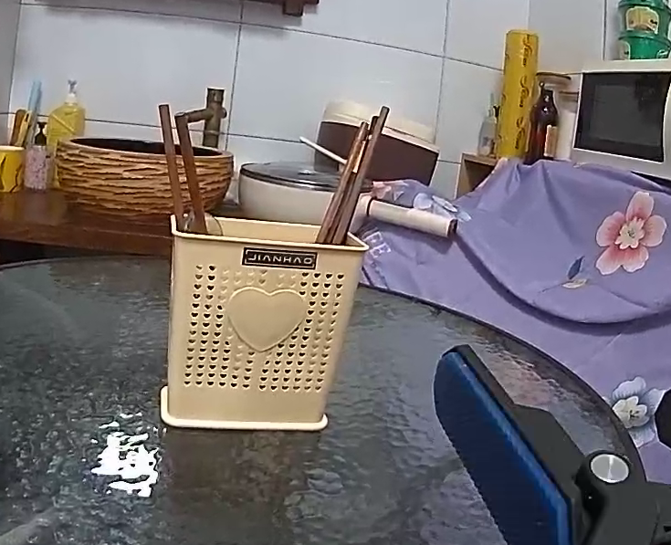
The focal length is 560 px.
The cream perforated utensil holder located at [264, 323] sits 40.7 cm from the camera.
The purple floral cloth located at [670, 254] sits 85.4 cm from the camera.
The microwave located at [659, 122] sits 100.3 cm from the camera.
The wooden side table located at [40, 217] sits 97.8 cm from the camera.
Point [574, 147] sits 128.7 cm from the camera.
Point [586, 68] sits 122.6 cm from the camera.
